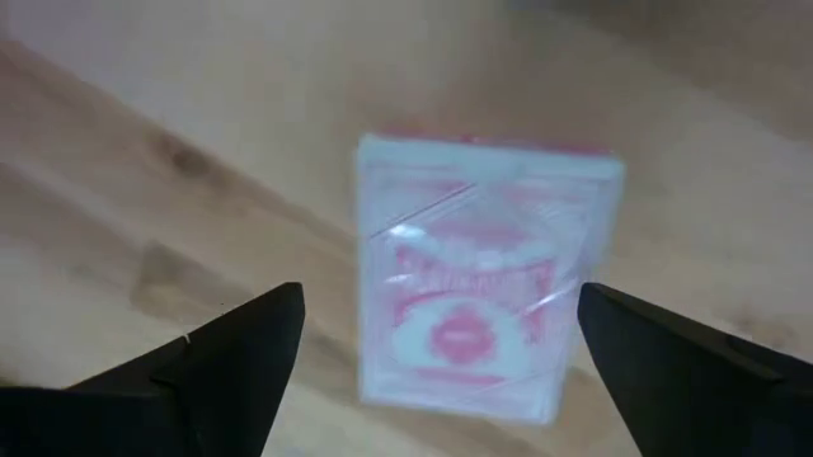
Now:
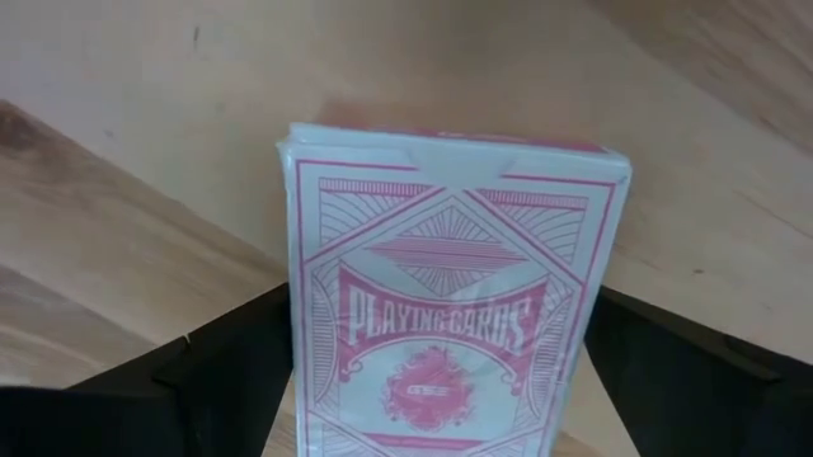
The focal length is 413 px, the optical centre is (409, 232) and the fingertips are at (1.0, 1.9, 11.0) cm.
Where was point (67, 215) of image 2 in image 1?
[228, 220]
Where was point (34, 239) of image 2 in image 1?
[206, 238]
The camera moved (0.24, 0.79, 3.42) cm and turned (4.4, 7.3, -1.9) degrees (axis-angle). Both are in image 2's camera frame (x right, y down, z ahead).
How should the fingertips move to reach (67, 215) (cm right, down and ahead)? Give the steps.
Match in image 1: (228, 220)
Lens distortion: small
Corrected for the turn = (228, 220) rotated by (-4.4, -7.3, 1.9) degrees = (161, 245)
Parallax in x = 161 - 67 = 94 px
Pixels from centre = 161 - 409 = -248 px
Depth = (focal length * move right - pixels from centre * move ahead) / parallax = (413 * 0.24 - (-248) * 3.42) / 94 = (99.12 - (-848.16)) / 94 = 947.28 / 94 = 10.1 cm
Right of the camera = (x - centre x) * depth / focal length = (67 - 409) * 10.1 / 413 = -8.4 cm
Down from the camera = (y - centre y) * depth / focal length = (215 - 232) * 10.1 / 413 = -0.4 cm
Offset = (right, down, depth) - fingertips = (-8.4, -0.4, 10.1) - (1.0, 1.9, 11.0) = (-9.4, -2.3, -0.9) cm
Between the fingers? no
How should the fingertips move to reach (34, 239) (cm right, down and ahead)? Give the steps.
Match in image 1: (206, 238)
Lens distortion: small
Corrected for the turn = (206, 238) rotated by (-4.4, -7.3, 1.9) degrees = (134, 263)
Parallax in x = 134 - 34 = 100 px
Pixels from centre = 134 - 409 = -275 px
Depth = (focal length * move right - pixels from centre * move ahead) / parallax = (413 * 0.24 - (-275) * 3.42) / 100 = (99.12 - (-940.5)) / 100 = 1039.62 / 100 = 10.4 cm
Right of the camera ~ -9.6 cm
Down from the camera ~ 0.2 cm
Offset = (right, down, depth) - fingertips = (-9.6, 0.2, 10.4) - (1.0, 1.9, 11.0) = (-10.6, -1.7, -0.6) cm
Between the fingers? no
